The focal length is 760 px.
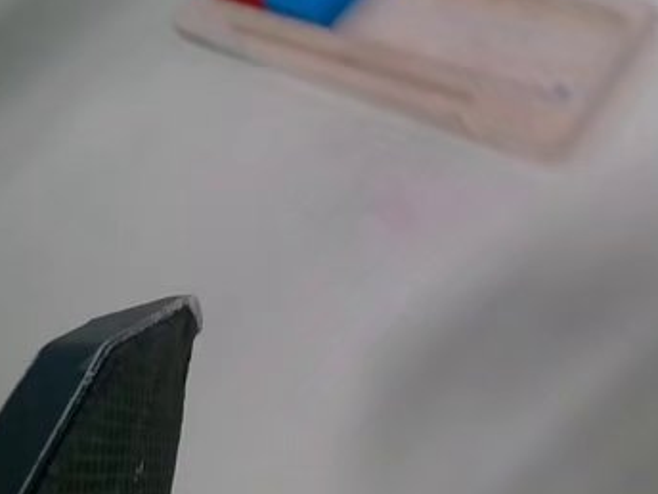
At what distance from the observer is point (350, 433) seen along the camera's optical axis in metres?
0.17

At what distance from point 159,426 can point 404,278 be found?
110mm

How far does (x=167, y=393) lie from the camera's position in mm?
90

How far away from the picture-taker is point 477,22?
0.23m

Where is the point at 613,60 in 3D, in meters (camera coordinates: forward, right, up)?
(0.198, 0.076, 0.050)

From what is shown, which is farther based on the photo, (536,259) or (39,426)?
(536,259)

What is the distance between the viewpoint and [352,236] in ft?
0.67

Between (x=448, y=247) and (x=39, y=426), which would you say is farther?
(x=448, y=247)

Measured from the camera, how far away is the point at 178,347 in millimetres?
95

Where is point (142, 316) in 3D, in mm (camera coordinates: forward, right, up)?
(87, -21, -8)

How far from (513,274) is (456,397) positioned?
0.03 metres

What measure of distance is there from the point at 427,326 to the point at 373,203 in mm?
43

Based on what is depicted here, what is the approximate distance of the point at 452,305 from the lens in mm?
178

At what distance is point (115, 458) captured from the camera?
0.241ft

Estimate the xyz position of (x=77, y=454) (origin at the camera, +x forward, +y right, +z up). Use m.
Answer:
(0.066, -0.022, -0.018)

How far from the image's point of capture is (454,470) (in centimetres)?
15.5

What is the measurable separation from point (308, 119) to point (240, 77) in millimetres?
40

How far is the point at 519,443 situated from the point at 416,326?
1.56 inches

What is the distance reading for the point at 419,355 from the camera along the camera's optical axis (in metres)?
0.17

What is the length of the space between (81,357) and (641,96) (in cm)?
16.1
